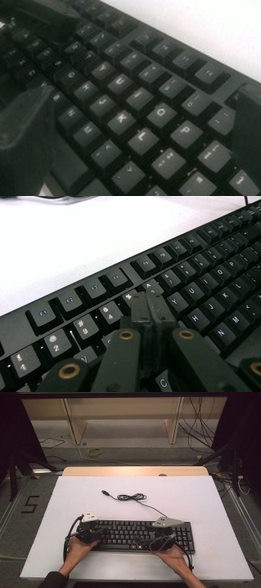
Looking at the spot at <22, 159> and the spot at <61, 90>, the camera sits closer to the spot at <22, 159>.
The distance from the camera to the spot at <206, 104> is 17.1 cm.
Of the spot at <75, 128> and the spot at <27, 106>, the more remote from the camera is the spot at <75, 128>.
Measured point to point, the spot at <61, 90> and the keyboard at <135, 99> are 5.9 cm apart.
The range from the camera to the keyboard at <135, 99> is 18.4 cm.
